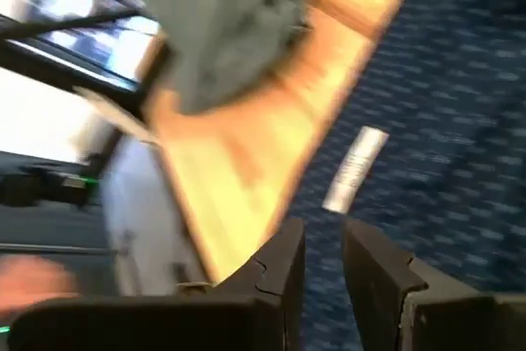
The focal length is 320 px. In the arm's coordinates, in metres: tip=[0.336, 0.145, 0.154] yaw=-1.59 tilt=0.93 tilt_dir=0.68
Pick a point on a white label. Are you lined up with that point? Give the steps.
White label: pixel (354, 171)
Spot straight below the gripper: (451, 252)
Error right in the image ≈ -0.075 m
Error up in the image ≈ 0.077 m
Image right, in the arm's axes = (cos(yaw), sin(yaw)) = (cos(-1.59), sin(-1.59)) = (-0.019, -1.000)
Image up, in the arm's axes = (-sin(yaw), cos(yaw)) = (1.000, -0.019)
Move = error right * image right + error up * image up = -0.075 * (-0.019, -1.000) + 0.077 * (1.000, -0.019) = (0.078, 0.074) m
New position = tip + move = (0.336, 0.145) + (0.078, 0.074) = (0.414, 0.219) m
Distance to move = sqrt(0.078^2 + 0.074^2) = 0.108 m
Lined up (within 0.02 m)? 0.108 >= 0.02, so no
